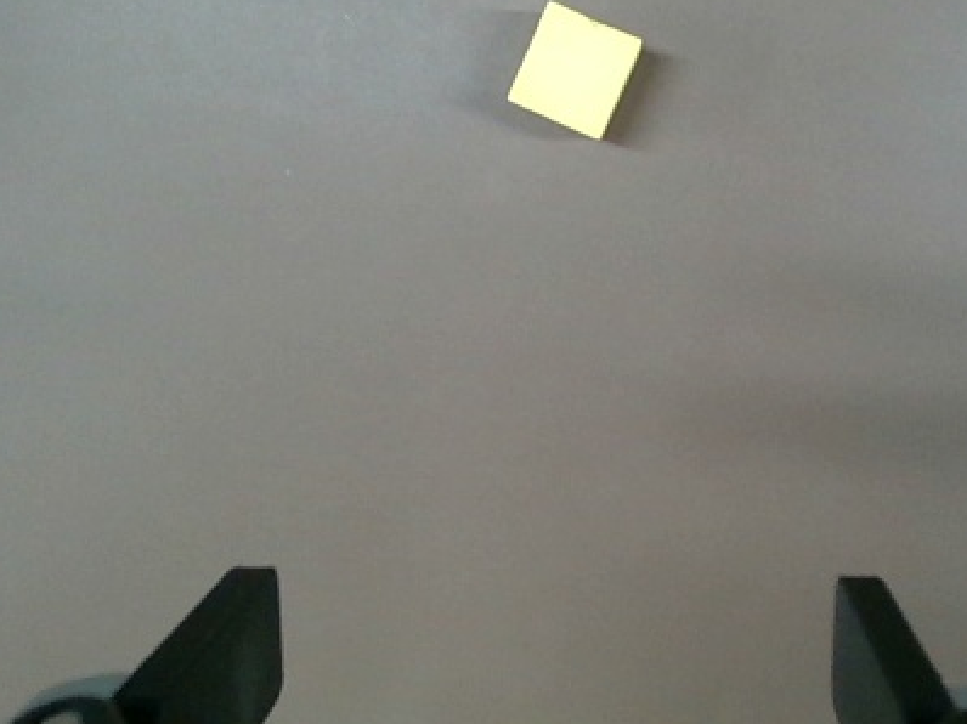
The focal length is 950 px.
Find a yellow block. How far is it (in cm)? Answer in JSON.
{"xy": [574, 71], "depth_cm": 54.8}
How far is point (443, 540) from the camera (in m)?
0.654
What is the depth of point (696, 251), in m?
0.623
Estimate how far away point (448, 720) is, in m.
0.674
